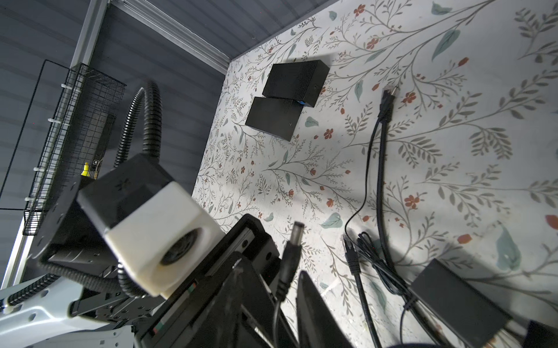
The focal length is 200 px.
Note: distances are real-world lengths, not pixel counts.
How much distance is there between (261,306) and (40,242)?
155 mm

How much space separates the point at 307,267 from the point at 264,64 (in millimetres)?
458

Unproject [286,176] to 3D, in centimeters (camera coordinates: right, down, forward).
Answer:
(3.1, 1.1, 35.8)

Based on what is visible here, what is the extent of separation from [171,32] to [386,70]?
68.1cm

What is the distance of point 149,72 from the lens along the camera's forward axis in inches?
24.96

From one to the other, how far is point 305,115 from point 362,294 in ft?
0.867

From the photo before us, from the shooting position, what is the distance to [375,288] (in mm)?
213

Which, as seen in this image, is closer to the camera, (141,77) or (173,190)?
(173,190)

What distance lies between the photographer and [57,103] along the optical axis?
0.511m

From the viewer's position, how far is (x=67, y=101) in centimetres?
51.6

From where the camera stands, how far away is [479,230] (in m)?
0.165

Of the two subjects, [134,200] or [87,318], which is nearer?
[134,200]

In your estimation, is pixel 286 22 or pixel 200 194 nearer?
pixel 286 22

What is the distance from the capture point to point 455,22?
0.692ft

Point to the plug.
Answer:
(291, 250)

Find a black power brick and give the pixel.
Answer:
(458, 295)

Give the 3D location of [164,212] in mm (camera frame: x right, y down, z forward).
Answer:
(-39, 15, 74)

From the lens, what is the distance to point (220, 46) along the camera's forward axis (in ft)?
2.294

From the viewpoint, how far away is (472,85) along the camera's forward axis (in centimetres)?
18.9
